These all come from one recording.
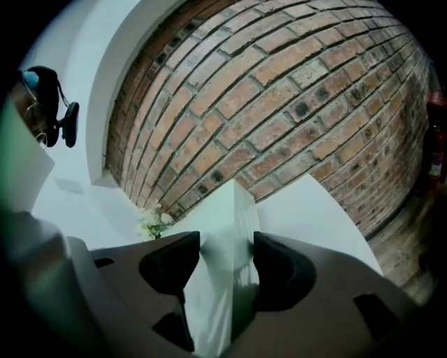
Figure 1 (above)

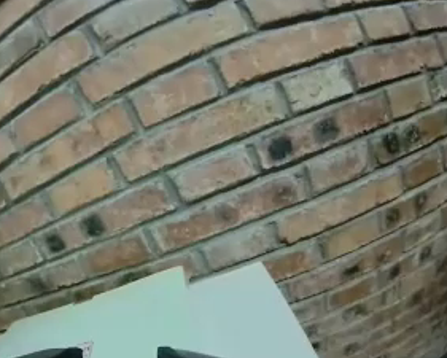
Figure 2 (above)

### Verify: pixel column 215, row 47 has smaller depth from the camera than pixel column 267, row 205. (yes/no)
Yes

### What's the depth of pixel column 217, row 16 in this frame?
0.318m

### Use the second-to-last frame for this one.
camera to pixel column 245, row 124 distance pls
0.247m

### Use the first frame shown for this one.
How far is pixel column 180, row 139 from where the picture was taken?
0.304m

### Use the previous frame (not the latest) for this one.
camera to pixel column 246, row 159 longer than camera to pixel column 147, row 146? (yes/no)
No

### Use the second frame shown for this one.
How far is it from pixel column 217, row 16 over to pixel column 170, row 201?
0.261m

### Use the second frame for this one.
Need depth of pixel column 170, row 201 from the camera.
0.342m

